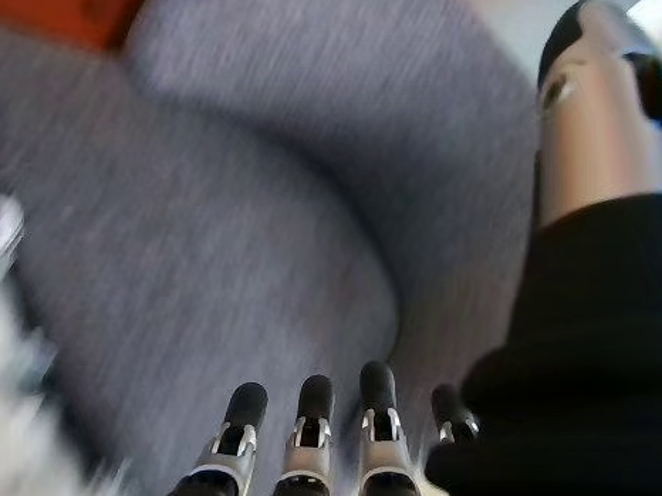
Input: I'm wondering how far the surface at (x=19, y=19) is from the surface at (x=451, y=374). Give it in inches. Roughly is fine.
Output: Around 46 inches.
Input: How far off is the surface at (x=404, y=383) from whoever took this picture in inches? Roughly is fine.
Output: Around 21 inches.
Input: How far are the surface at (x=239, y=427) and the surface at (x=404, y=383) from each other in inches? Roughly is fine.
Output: Around 17 inches.
